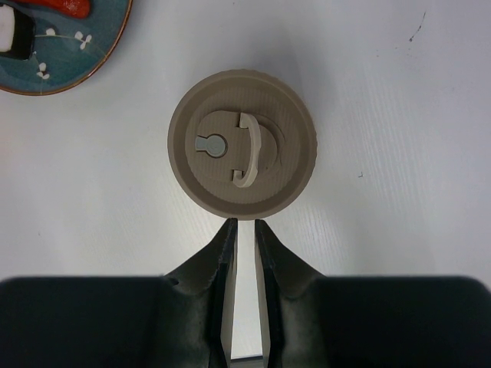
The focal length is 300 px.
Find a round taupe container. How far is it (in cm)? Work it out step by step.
Position in the image: (242, 142)
Endpoints: (242, 70), (242, 219)
Size in pixels = 219 - 70 = 149 px
Actual size: about 11.3 cm
Depth = focal length * actual size / size in pixels = 300 * 11.3 / 149 = 22.8 cm
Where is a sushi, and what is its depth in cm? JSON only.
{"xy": [18, 27], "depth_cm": 25.8}
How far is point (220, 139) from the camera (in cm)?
22.8
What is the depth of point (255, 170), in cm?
20.4
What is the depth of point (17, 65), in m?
0.278
